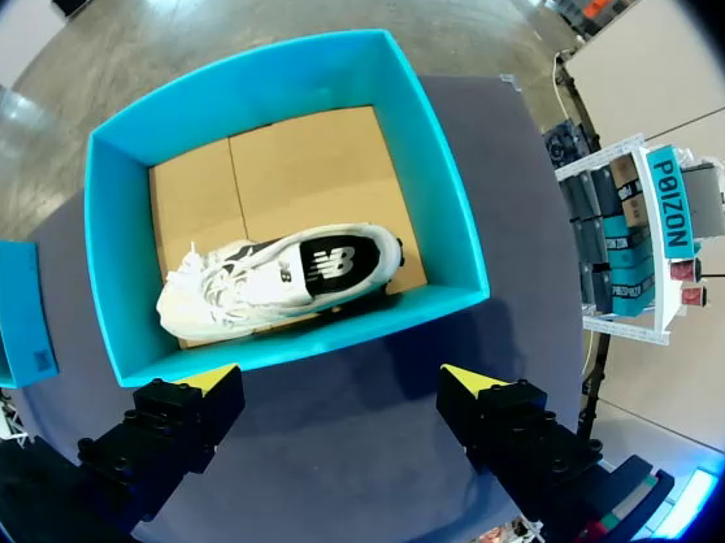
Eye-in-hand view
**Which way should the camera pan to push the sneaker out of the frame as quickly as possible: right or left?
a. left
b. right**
b

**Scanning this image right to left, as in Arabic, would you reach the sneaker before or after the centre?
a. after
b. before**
a

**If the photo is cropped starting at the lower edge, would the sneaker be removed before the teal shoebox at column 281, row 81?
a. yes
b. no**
a

